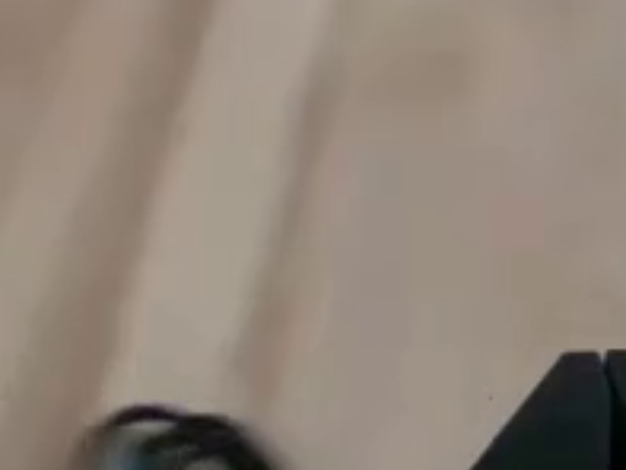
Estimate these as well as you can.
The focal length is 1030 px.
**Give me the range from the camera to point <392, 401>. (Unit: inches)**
12.1in

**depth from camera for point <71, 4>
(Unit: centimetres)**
38.4cm

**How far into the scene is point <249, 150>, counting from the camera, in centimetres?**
35.4cm

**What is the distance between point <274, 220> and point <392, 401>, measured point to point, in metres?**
0.072m

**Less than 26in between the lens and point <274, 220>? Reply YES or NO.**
YES

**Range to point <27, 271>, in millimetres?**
328mm

